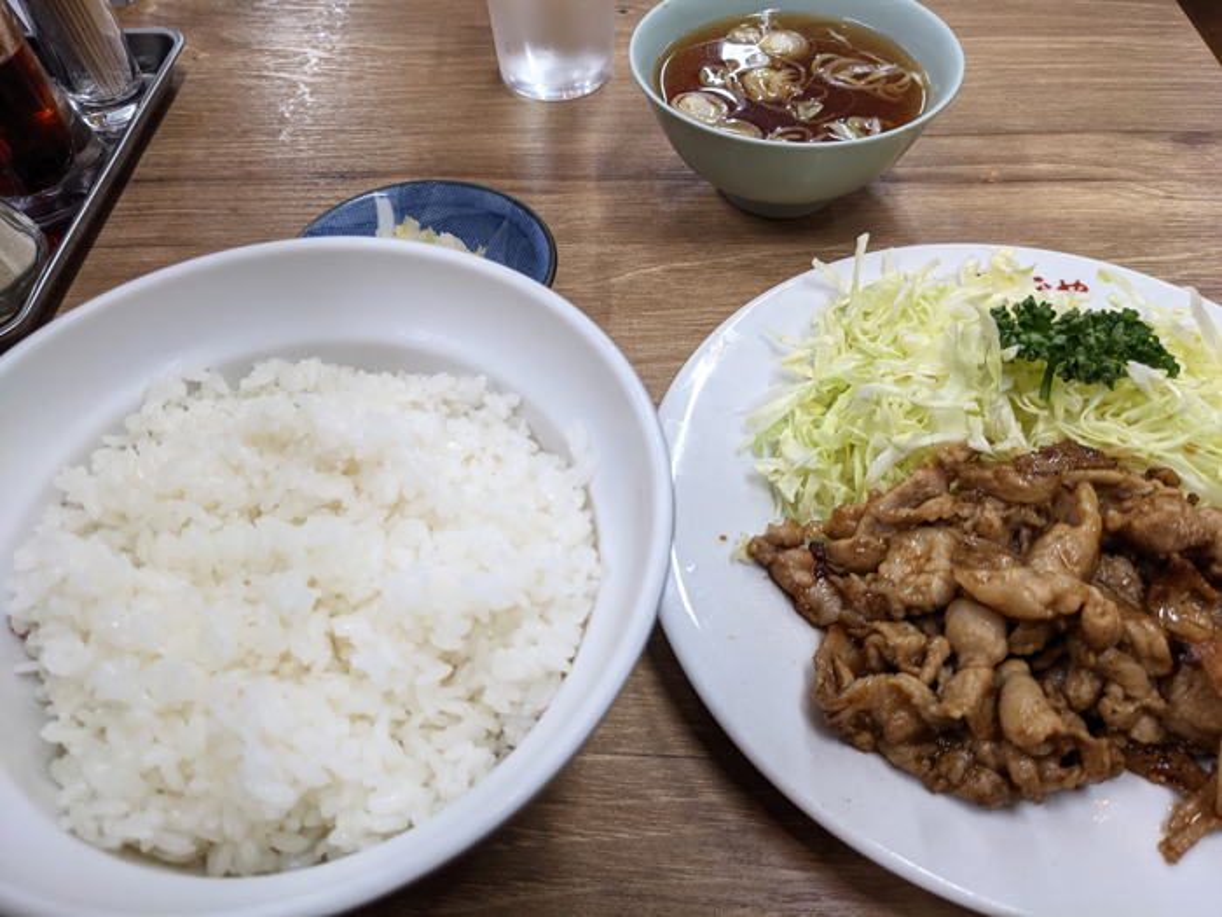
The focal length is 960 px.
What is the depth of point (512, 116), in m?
0.43
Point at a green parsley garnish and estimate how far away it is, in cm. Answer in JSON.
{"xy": [1081, 343], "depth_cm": 28.7}
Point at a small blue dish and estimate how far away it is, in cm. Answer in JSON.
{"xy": [456, 219], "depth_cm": 34.9}
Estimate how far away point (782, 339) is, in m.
0.32
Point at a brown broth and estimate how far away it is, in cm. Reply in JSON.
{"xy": [814, 89], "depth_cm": 37.0}
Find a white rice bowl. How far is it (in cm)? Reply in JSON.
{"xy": [302, 612], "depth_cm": 22.0}
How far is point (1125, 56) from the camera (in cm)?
44.9
